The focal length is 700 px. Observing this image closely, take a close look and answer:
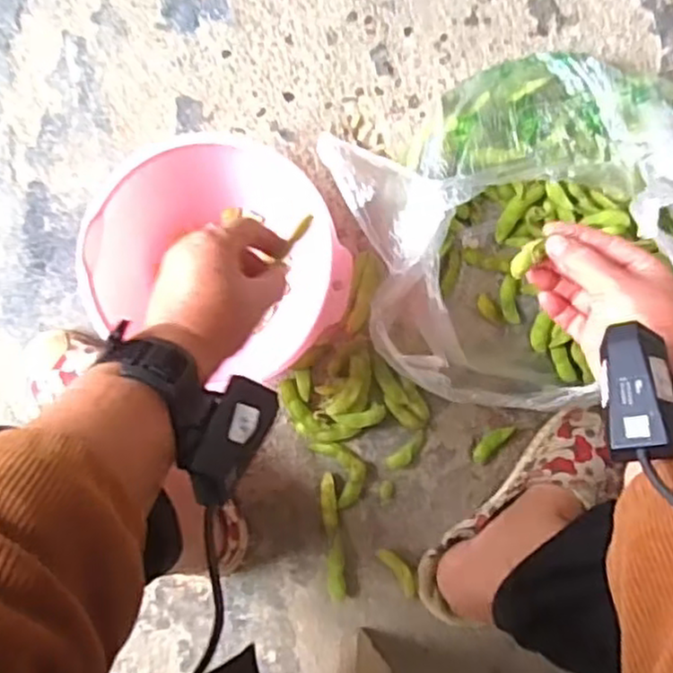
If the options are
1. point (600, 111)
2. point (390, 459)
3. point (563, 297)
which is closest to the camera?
point (563, 297)

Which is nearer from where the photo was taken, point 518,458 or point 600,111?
point 600,111

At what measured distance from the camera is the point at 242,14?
61.5 cm

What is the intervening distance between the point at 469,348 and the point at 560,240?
0.158 metres

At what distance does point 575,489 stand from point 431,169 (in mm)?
273

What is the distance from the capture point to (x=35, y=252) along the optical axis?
2.042 feet

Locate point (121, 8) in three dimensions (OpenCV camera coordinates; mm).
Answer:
(-192, -294, 615)

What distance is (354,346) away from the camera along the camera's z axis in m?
0.613

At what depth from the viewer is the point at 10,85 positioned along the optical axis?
617mm

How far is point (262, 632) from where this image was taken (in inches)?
24.80

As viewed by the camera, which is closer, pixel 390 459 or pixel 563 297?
pixel 563 297

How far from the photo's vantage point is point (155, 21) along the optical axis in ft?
2.014

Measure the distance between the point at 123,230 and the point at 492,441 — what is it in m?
0.359

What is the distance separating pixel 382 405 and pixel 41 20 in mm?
460

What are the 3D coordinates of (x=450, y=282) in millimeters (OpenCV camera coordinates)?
(99, -47, 616)

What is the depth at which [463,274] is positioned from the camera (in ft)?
2.021

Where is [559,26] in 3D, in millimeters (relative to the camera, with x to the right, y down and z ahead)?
(193, -269, 617)

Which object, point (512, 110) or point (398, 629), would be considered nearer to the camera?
point (512, 110)

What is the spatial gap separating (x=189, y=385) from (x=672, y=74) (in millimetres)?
503

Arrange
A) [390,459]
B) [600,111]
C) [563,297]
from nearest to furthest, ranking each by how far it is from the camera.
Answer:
[563,297] → [600,111] → [390,459]

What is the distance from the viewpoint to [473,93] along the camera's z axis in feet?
1.900

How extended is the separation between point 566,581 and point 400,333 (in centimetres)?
22.8

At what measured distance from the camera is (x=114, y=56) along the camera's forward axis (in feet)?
2.019
